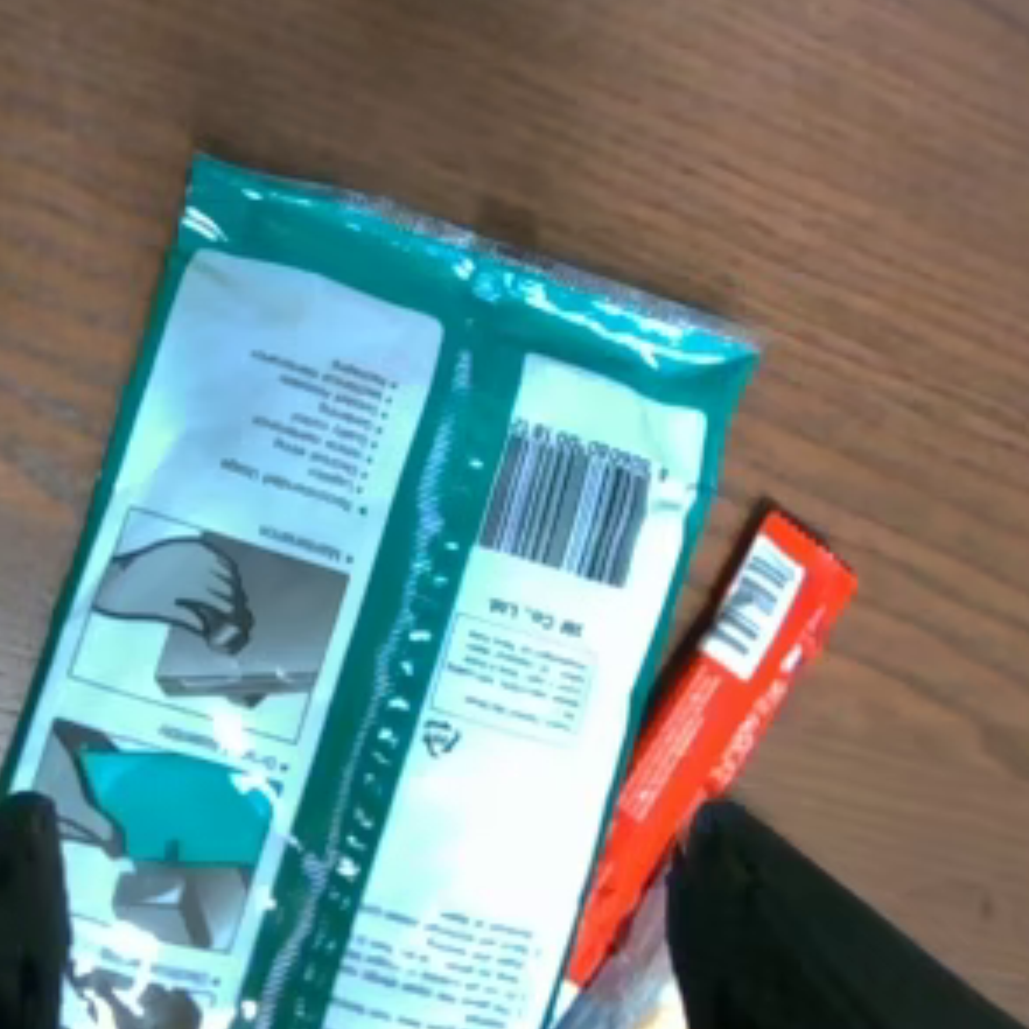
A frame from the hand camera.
Query: Is the barcode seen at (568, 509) wider than a width of 1.7 centimetres? Answer in JSON.
Result: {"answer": true}
Query: The barcode seen at (568, 509) needs to end up where the green packet seen at (418, 435) is; how far left/right, up/down and forward/back should it go by the camera's axes? I need it in cm. Count right and down and forward as positive. Answer in JSON.
Result: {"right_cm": -3, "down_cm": -2, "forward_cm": 0}
